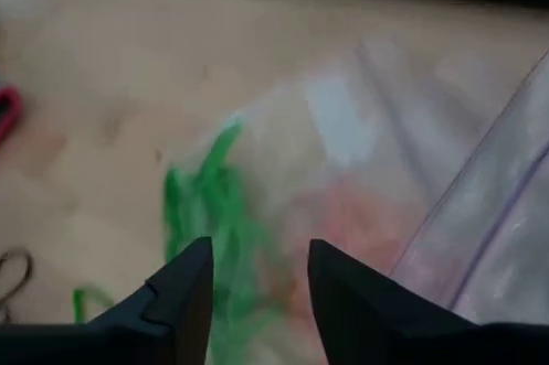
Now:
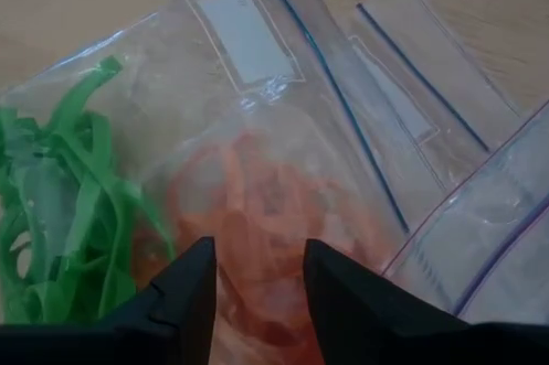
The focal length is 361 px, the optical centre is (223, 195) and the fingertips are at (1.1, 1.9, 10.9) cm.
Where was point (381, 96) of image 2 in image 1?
[439, 144]
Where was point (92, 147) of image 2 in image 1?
[228, 194]
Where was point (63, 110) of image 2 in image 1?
[208, 166]
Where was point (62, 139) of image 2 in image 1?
[207, 189]
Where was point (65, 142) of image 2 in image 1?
[210, 192]
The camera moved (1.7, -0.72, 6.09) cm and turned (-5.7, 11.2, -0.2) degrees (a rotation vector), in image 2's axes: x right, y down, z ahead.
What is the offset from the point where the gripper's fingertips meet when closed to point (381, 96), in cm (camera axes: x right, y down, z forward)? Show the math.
Same point in image 1: (439, 144)
Lens distortion: small, but the point shifts too little to triangulate reliably
Estimated depth ≈ 14.7 cm
Right of the camera = (x - centre x) · depth / focal length = (381 - 223) · 14.7 / 361 = 6.4 cm
Down from the camera = (y - centre y) · depth / focal length = (96 - 195) · 14.7 / 361 = -4.0 cm
From the fingertips = (right, down, depth) - fingertips = (6.4, -4.0, 14.7) - (1.1, 1.9, 10.9) = (5.3, -5.9, 3.8) cm
Would the fingertips close on that exact spot? no
